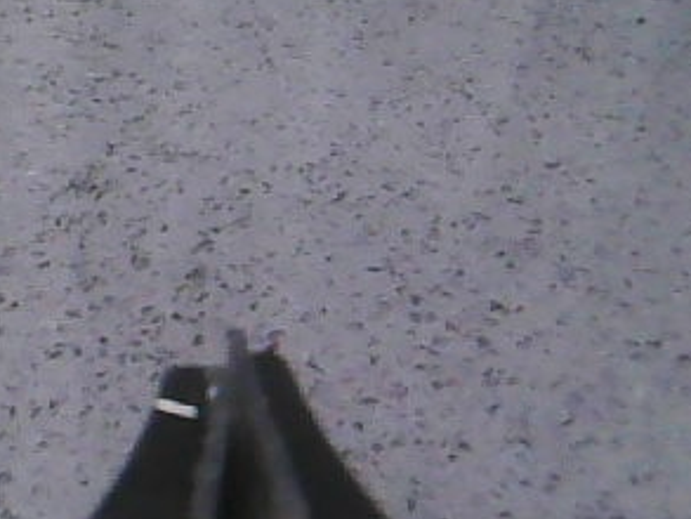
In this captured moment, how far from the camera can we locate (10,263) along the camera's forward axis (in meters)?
0.215

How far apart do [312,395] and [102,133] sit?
8.7 cm

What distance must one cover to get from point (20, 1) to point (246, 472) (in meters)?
0.233

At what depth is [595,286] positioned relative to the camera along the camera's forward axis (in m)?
0.233

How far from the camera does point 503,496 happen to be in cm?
18.9

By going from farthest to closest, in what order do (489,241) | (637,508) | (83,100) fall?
1. (83,100)
2. (489,241)
3. (637,508)

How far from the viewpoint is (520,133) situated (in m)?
0.273

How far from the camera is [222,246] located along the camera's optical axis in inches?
8.93

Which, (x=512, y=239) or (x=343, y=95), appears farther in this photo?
(x=343, y=95)

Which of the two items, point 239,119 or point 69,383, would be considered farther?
point 239,119

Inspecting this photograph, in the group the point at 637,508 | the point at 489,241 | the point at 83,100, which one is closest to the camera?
the point at 637,508

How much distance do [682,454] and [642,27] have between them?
0.518 ft

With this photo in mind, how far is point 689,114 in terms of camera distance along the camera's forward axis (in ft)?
0.951

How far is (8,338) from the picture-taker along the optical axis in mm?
200

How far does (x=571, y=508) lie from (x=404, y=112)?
0.372 feet

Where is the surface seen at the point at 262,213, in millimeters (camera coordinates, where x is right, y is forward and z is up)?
(-17, 237, 9)

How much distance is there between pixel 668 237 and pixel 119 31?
14.0cm

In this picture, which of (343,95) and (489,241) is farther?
(343,95)

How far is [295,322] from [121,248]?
0.123ft

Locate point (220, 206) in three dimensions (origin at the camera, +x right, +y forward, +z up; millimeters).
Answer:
(-25, 237, 11)

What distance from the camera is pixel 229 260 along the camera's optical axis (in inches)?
8.82

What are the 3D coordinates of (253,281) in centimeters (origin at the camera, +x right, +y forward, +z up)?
(-1.7, 22.0, -0.4)

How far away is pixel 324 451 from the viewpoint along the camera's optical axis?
9.6 cm
